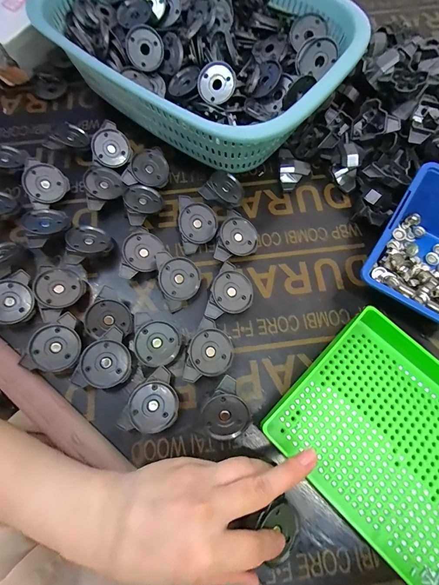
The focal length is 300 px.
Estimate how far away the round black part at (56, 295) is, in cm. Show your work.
Edges: (43, 321), (86, 282)
Physical size ≈ 5.9 cm
Apparent size = √((86 - 43)² + (321 - 282)²) = 58 px
Distance from the camera = focal length × physical size / apparent size = 300 × 5.9 / 58 = 30.5 cm
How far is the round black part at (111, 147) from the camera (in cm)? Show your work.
Edges: (94, 134), (128, 161)
Physical size ≈ 5.2 cm
Apparent size = √((128 - 94)² + (161 - 134)²) = 43 px
Distance from the camera = focal length × physical size / apparent size = 300 × 5.2 / 43 = 36.3 cm
